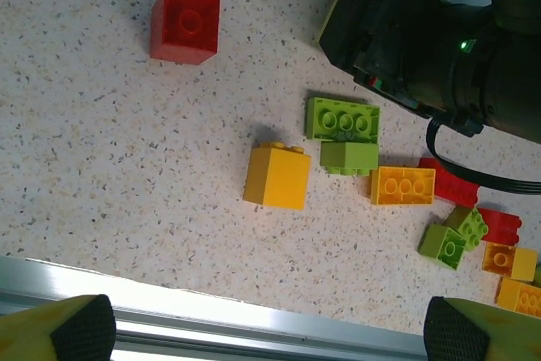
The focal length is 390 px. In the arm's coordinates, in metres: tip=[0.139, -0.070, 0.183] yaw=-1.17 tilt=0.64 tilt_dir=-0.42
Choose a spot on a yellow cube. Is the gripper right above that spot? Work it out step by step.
Yellow cube: pixel (278, 168)
Where the gripper would land: (140, 213)
Gap right in the image ≈ 0.082 m
Gap up in the image ≈ 0.028 m
Image right, in the arm's axes = (cos(yaw), sin(yaw)) = (cos(-1.17), sin(-1.17)) = (0.390, -0.921)
Image up, in the arm's axes = (-sin(yaw), cos(yaw)) = (0.921, 0.390)
Move = gap right · image right + gap up · image up = 0.082 · (0.390, -0.921) + 0.028 · (0.921, 0.390) = (0.058, -0.065) m
Target = tip + move = (0.139, -0.070) + (0.058, -0.065) = (0.197, -0.135) m
Distance to move = √(0.058² + (-0.065)²) = 0.087 m
Lined up (within 0.02 m)? 0.087 ≥ 0.02, so no
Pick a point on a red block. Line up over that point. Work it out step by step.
Red block: pixel (185, 16)
Where the gripper would land: (140, 213)
Gap right in the image ≈ 0.019 m
Gap up in the image ≈ 0.114 m
Image right, in the arm's axes = (cos(yaw), sin(yaw)) = (cos(-1.17), sin(-1.17)) = (0.390, -0.921)
Image up, in the arm's axes = (-sin(yaw), cos(yaw)) = (0.921, 0.390)
Move = gap right · image right + gap up · image up = 0.019 · (0.390, -0.921) + 0.114 · (0.921, 0.390) = (0.112, 0.027) m
Target = tip + move = (0.139, -0.070) + (0.112, 0.027) = (0.251, -0.043) m
Distance to move = √(0.112² + 0.027²) = 0.115 m
Lined up before the move (within 0.02 m)? 0.115 ≥ 0.02, so no
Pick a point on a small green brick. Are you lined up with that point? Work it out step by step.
Small green brick: pixel (442, 244)
Where the gripper would land: (140, 213)
Gap right in the image ≈ 0.254 m
Gap up in the image ≈ -0.042 m
Image right, in the arm's axes = (cos(yaw), sin(yaw)) = (cos(-1.17), sin(-1.17)) = (0.390, -0.921)
Image up, in the arm's axes = (-sin(yaw), cos(yaw)) = (0.921, 0.390)
Move = gap right · image right + gap up · image up = 0.254 · (0.390, -0.921) + (-0.042) · (0.921, 0.390) = (0.060, -0.250) m
Target = tip + move = (0.139, -0.070) + (0.060, -0.250) = (0.199, -0.320) m
Distance to move = √(0.060² + (-0.250)²) = 0.257 m
Lined up (within 0.02 m)? 0.257 ≥ 0.02, so no
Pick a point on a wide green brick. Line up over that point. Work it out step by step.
Wide green brick: pixel (331, 119)
Where the gripper would land: (140, 213)
Gap right in the image ≈ 0.141 m
Gap up in the image ≈ 0.064 m
Image right, in the arm's axes = (cos(yaw), sin(yaw)) = (cos(-1.17), sin(-1.17)) = (0.390, -0.921)
Image up, in the arm's axes = (-sin(yaw), cos(yaw)) = (0.921, 0.390)
Move = gap right · image right + gap up · image up = 0.141 · (0.390, -0.921) + 0.064 · (0.921, 0.390) = (0.114, -0.105) m
Target = tip + move = (0.139, -0.070) + (0.114, -0.105) = (0.253, -0.175) m
Distance to move = √(0.114² + (-0.105)²) = 0.155 m
Lined up before the move (within 0.02 m)? 0.155 ≥ 0.02, so no
